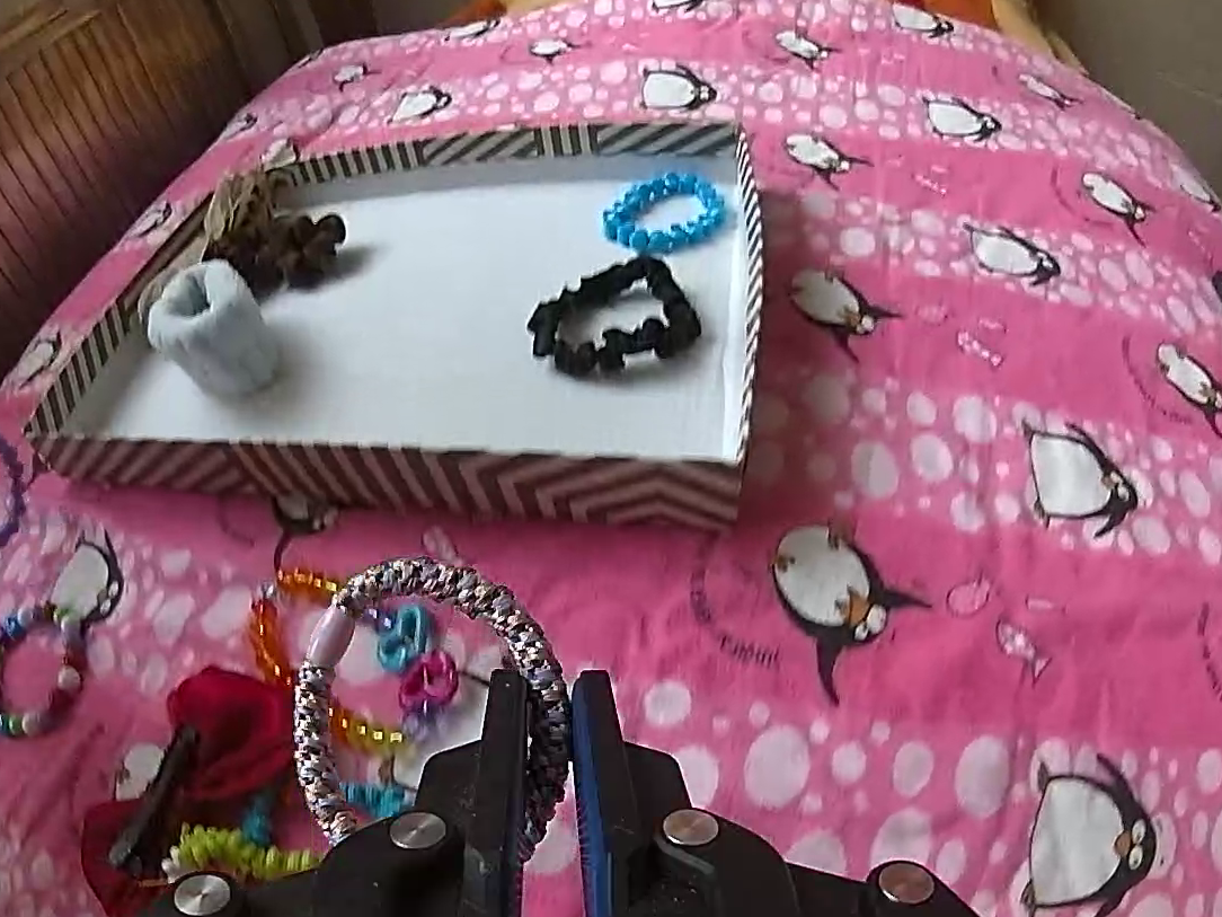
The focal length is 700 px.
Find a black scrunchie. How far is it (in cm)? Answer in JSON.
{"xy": [667, 334], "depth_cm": 25.6}
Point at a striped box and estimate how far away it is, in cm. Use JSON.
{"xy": [548, 486], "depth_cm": 21.6}
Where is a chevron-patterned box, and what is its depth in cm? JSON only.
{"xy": [667, 435], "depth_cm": 24.5}
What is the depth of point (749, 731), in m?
0.183
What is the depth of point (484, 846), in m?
0.078
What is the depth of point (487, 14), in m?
0.604
